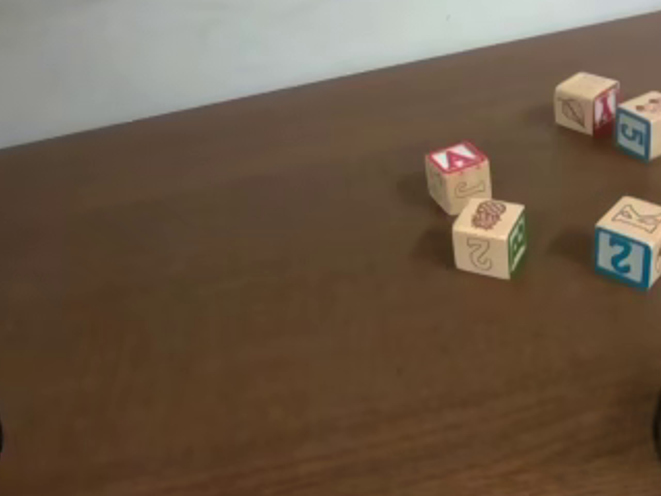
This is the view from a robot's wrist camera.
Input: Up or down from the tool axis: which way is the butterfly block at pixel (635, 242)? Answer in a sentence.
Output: It's down.
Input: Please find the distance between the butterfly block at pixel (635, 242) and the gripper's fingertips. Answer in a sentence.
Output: It's 10.7 inches.
